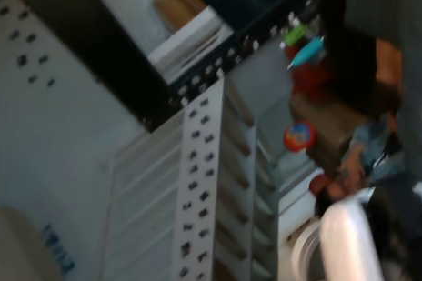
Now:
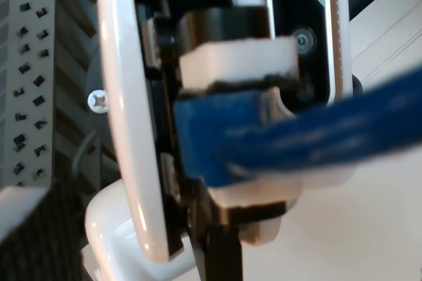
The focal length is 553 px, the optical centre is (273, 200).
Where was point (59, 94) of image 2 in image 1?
[221, 207]
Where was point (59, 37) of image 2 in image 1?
[223, 158]
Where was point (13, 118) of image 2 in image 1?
[181, 228]
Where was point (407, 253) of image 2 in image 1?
out of view
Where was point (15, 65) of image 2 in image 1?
[186, 183]
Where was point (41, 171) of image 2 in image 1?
[202, 275]
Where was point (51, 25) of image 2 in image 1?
[217, 148]
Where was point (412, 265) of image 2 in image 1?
out of view
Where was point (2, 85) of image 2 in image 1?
[174, 199]
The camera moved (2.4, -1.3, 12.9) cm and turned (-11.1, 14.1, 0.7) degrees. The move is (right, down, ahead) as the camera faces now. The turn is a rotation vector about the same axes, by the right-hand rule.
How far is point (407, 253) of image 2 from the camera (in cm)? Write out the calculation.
Match in image 1: out of view, so can't triangulate
Estimated depth ≈ 134.7 cm
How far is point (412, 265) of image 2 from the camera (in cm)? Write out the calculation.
Match in image 1: out of view, so can't triangulate
Estimated depth ≈ 133.8 cm
